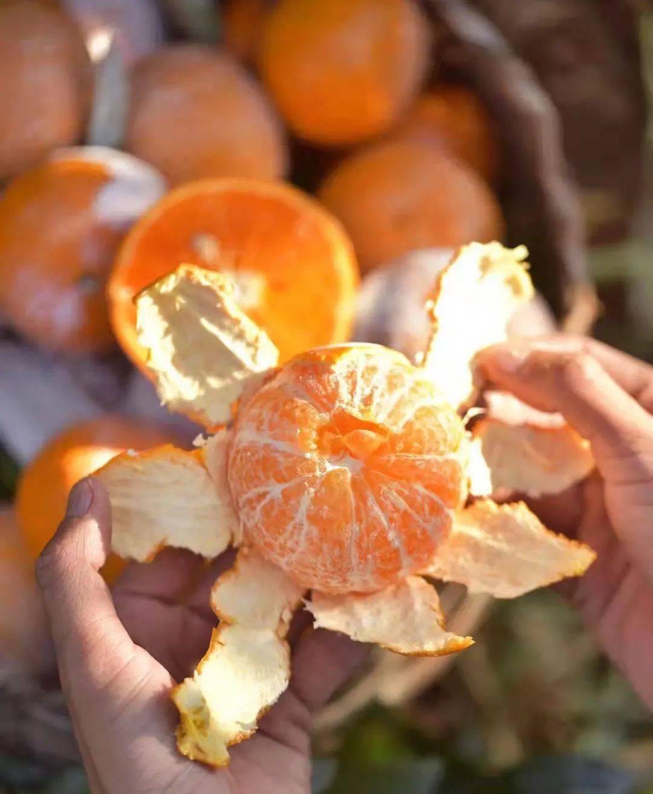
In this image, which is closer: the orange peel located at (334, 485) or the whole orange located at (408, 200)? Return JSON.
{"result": "orange peel"}
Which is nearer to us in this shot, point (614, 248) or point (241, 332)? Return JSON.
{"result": "point (241, 332)"}
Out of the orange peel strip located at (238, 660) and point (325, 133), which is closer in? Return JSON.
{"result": "orange peel strip located at (238, 660)"}
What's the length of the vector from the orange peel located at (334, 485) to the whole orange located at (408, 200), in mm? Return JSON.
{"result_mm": 168}
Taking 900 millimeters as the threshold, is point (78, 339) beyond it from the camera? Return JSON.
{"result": false}
